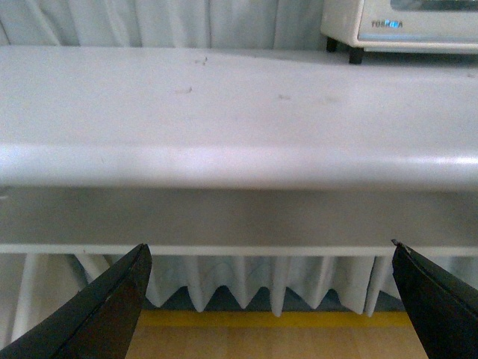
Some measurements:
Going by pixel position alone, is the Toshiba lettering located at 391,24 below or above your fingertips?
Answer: above
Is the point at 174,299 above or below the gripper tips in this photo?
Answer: below
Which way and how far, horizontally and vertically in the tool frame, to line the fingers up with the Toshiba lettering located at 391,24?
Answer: 19.5 cm to the right; 5.7 cm up
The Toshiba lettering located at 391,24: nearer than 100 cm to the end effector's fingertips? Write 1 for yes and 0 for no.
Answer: 1
